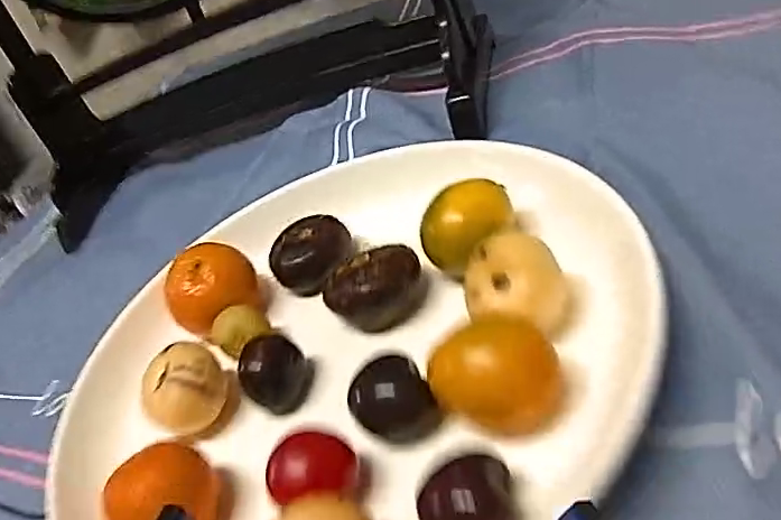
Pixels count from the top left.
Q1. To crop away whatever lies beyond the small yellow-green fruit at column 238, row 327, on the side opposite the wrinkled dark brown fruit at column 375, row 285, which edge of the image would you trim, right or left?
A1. left

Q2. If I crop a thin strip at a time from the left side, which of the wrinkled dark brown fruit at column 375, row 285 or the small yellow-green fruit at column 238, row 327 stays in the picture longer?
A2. the wrinkled dark brown fruit

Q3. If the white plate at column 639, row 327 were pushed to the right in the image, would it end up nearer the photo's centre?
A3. no

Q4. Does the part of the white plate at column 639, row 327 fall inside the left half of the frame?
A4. no

